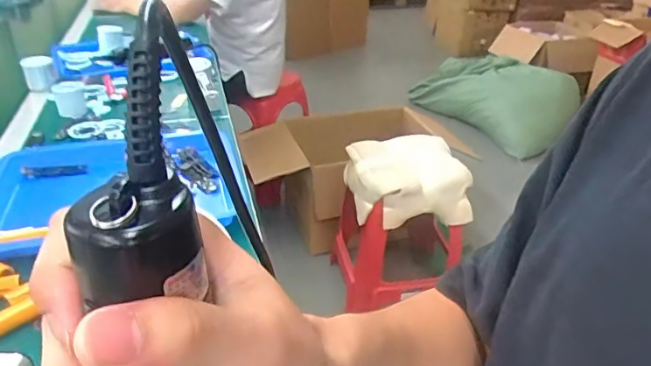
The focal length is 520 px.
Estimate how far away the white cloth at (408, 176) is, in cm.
146.8
